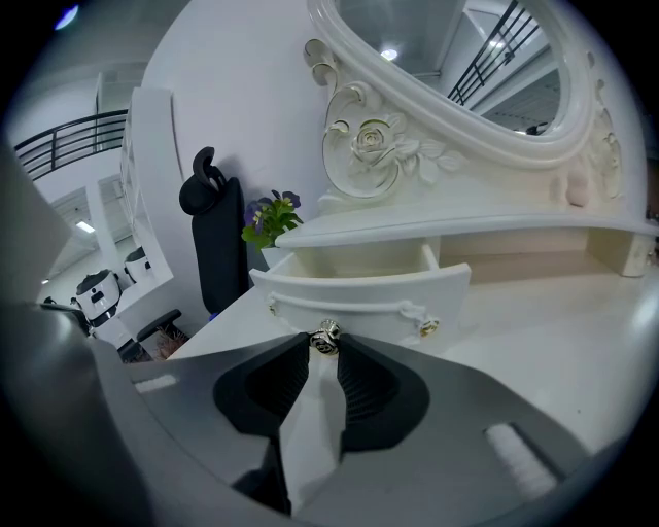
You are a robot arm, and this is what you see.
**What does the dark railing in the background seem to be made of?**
It seems to be made of metal.

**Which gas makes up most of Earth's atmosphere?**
Nitrogen makes up most of Earth's atmosphere.

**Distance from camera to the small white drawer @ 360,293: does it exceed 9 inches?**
nope

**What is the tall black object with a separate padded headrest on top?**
It is an office chair.

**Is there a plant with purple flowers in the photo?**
Yes, there is.

